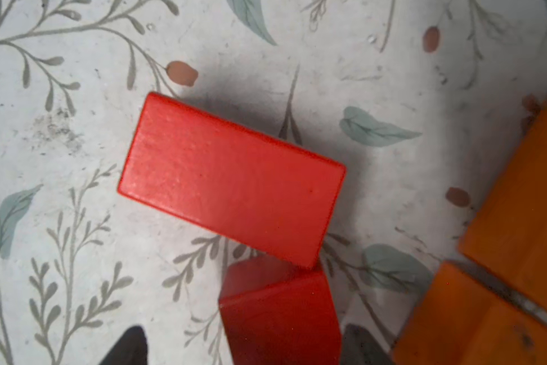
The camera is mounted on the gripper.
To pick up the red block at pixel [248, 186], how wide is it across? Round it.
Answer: 3cm
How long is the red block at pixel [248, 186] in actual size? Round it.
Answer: 6cm
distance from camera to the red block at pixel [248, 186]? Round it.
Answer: 10cm
